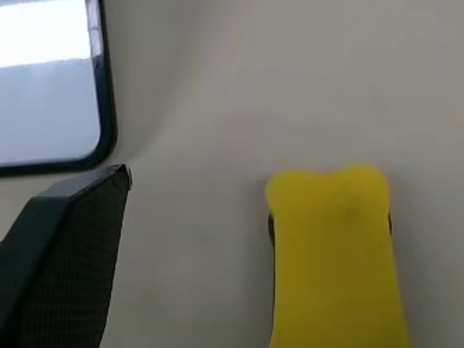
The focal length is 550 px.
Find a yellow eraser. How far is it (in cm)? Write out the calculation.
Pixel: (341, 293)
Edges: (274, 297), (400, 297)
Size in pixels = 400 − 274 = 126 px
Physical size ≈ 3.3 cm
Distance = focal length × physical size ÷ size in pixels = 550 × 3.3 ÷ 126 = 14.4 cm
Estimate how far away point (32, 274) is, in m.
0.064
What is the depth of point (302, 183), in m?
0.161
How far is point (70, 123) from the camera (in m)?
0.177
